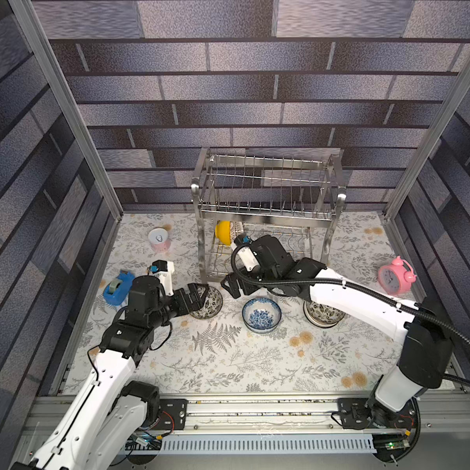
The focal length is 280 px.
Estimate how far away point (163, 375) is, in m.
0.821
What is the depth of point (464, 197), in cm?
85.6
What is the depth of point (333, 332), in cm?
90.4
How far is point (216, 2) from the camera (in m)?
0.725
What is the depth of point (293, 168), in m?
1.115
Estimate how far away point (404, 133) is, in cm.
100.2
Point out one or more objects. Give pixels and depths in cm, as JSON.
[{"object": "aluminium front rail", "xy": [211, 415], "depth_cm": 77.2}, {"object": "pink white cup", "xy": [158, 237], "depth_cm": 106.8}, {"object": "blue white patterned bowl", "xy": [260, 315], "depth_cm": 90.5}, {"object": "pink alarm clock", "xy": [396, 277], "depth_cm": 92.0}]
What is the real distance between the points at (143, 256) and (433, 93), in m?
1.130
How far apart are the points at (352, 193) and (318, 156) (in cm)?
26.1
